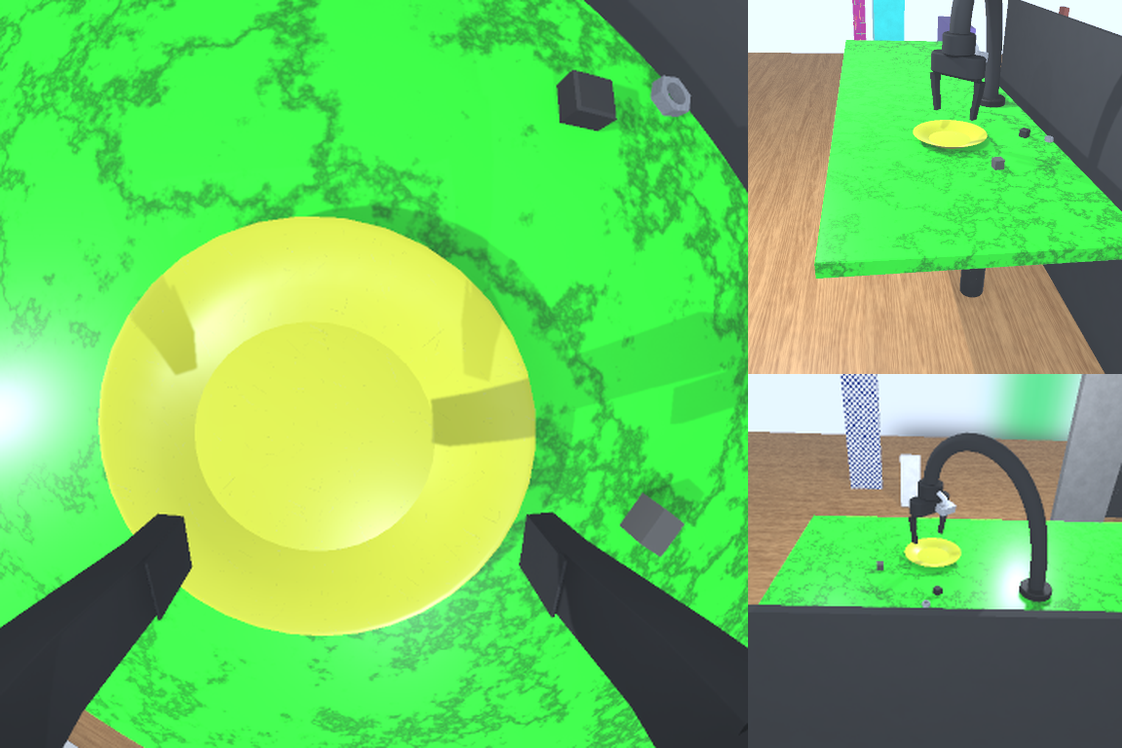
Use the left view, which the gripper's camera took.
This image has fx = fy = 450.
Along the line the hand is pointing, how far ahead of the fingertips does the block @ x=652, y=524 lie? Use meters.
That'd be 0.055 meters.
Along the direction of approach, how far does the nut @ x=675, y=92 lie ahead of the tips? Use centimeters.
Looks like 6.6 centimeters.
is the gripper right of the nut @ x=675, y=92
no
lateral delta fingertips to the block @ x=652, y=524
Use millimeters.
Probably 145 millimeters right.
